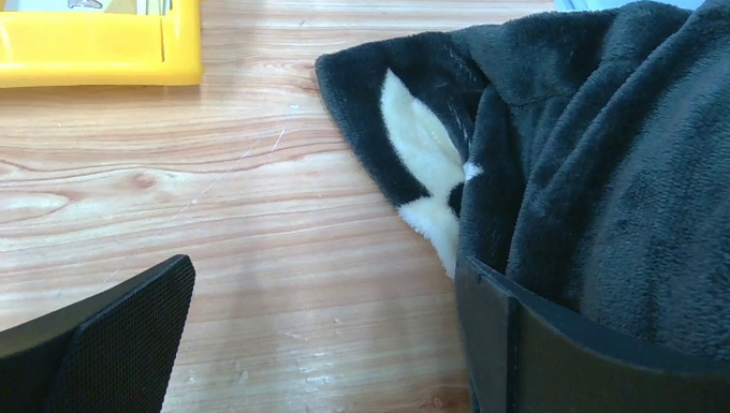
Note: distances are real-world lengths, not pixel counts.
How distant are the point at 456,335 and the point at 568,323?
11.4cm

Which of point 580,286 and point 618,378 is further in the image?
point 580,286

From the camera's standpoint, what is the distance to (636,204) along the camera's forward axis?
14.8 centimetres

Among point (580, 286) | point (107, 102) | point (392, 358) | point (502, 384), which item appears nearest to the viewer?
point (502, 384)

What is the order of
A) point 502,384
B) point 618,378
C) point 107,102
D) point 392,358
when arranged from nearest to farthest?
point 618,378 → point 502,384 → point 392,358 → point 107,102

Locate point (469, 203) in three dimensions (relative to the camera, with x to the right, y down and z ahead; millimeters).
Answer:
(46, -1, 206)

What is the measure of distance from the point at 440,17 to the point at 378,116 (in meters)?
0.098

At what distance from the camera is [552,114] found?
0.705 feet

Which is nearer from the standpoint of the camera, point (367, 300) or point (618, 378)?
point (618, 378)

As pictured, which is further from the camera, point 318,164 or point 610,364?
point 318,164

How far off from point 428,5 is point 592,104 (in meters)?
0.147

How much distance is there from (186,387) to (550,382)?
0.455 feet

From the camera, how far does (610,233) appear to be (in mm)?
153

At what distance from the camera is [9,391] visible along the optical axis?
2.54 inches

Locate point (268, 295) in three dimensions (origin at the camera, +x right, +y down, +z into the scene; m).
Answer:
(-0.041, 0.038, 0.192)

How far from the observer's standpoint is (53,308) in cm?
17.2

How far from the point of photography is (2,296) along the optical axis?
0.170 metres

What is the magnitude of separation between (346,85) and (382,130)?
30 millimetres

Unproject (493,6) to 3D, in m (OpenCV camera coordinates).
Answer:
(0.083, -0.129, 0.303)

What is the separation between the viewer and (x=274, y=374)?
18.0cm

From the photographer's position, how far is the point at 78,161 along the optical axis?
0.199 metres

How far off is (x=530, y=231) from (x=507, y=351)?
0.086 m

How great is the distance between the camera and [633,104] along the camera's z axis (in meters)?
0.163
